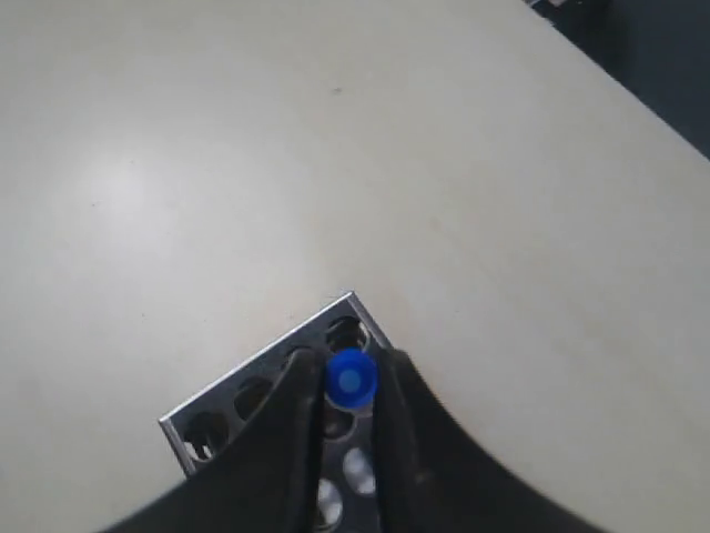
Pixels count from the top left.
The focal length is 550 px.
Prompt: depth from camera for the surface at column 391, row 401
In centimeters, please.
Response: 9.3 cm.

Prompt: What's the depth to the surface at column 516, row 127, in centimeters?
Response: 43.5 cm.

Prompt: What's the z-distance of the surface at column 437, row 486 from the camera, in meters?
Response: 0.068 m.

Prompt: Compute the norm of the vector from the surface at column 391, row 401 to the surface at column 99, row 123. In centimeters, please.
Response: 41.6 cm.

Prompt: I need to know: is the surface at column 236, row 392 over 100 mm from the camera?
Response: Yes.

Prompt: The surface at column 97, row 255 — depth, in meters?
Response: 0.382 m.

